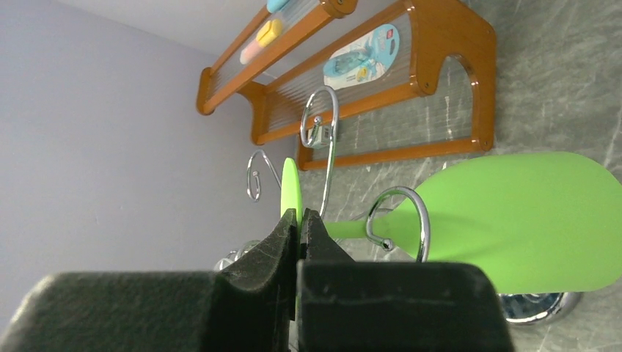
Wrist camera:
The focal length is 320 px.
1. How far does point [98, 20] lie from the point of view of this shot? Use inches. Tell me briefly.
I'd estimate 27.7 inches.
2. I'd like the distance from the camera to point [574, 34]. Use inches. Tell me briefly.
It's about 15.2 inches away.
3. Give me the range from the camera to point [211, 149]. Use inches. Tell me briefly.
Somewhere near 32.4 inches.
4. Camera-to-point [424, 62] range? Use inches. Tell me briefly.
14.7 inches.
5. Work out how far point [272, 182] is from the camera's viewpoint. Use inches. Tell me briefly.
35.9 inches or so.
